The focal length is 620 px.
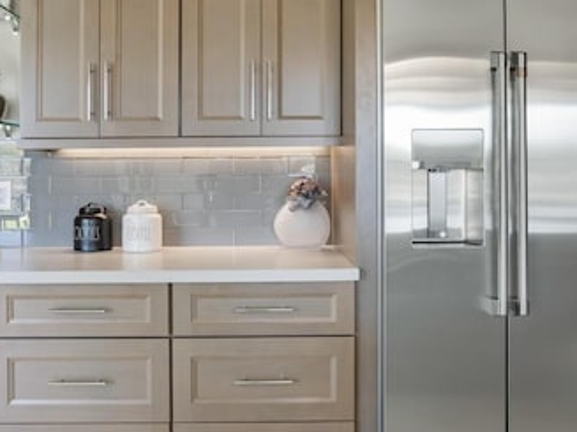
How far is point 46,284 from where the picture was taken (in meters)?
2.11

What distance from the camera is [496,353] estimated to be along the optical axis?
2207mm

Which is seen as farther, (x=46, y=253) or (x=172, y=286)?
(x=46, y=253)

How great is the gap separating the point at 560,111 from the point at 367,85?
657 mm

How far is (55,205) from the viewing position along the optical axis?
2.77 m

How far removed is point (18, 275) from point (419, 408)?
1432 millimetres

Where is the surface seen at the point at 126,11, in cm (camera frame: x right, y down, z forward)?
(-64, -81, 238)

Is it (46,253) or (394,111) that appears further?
(46,253)

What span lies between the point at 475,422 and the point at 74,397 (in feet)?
4.48

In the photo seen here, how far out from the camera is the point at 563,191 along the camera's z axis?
2.20 metres

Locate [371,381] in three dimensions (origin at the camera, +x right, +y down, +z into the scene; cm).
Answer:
(28, 56, 220)

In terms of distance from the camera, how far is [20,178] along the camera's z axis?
2754 millimetres

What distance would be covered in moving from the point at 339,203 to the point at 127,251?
920 mm

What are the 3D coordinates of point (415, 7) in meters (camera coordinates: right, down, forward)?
(0.43, -0.71, 2.12)

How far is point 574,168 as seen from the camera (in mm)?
2192

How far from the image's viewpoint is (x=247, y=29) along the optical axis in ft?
7.90

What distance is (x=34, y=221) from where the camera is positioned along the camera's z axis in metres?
2.76

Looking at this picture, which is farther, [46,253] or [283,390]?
[46,253]

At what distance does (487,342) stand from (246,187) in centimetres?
121

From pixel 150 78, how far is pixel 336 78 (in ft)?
2.40

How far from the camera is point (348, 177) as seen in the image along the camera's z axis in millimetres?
2388
